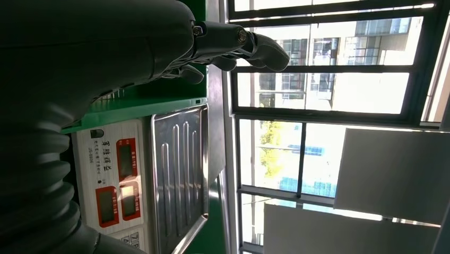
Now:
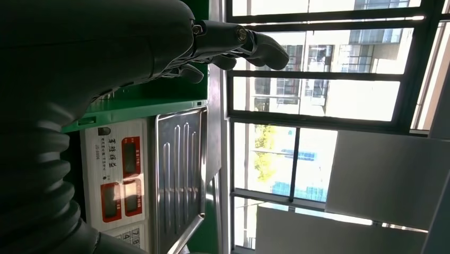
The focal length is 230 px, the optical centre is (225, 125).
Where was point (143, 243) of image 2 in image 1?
[142, 247]
